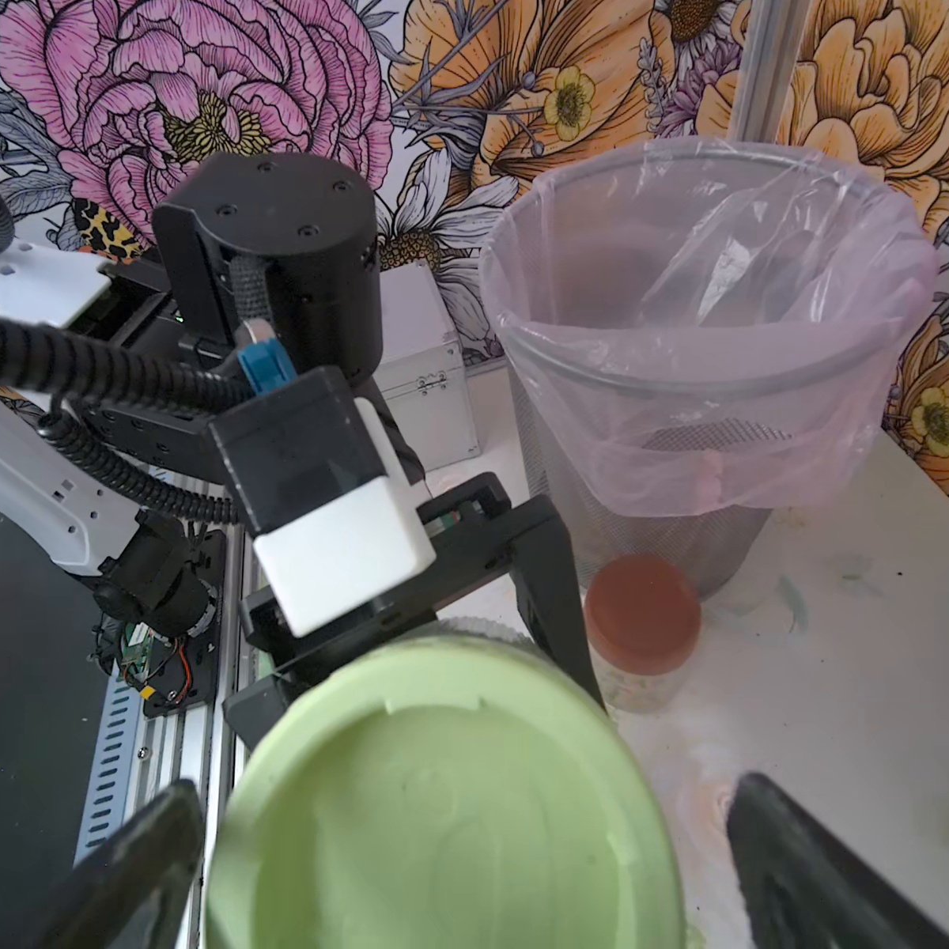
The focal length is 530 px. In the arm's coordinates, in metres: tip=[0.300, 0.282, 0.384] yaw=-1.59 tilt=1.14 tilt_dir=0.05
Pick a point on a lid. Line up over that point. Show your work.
Lid: at (444, 822)
Spot straight below the gripper: (471, 805)
Gap right in the picture ≈ -0.006 m
Gap up in the picture ≈ -0.001 m
Picture right, in the arm's axes = (cos(yaw), sin(yaw)) = (cos(-1.59), sin(-1.59)) = (-0.019, -1.000)
Picture up, in the arm's axes = (-sin(yaw), cos(yaw)) = (1.000, -0.019)
Move = gap right × picture right + gap up × picture up = -0.006 × (-0.019, -1.000) + (-0.001) × (1.000, -0.019) = (-0.001, 0.006) m
Goal = tip + move = (0.300, 0.282) + (-0.001, 0.006) = (0.299, 0.288) m
Length of the move = √((-0.001)² + 0.006²) = 0.006 m
Lined up to begin with (within 0.02 m)? 0.006 < 0.02, so yes
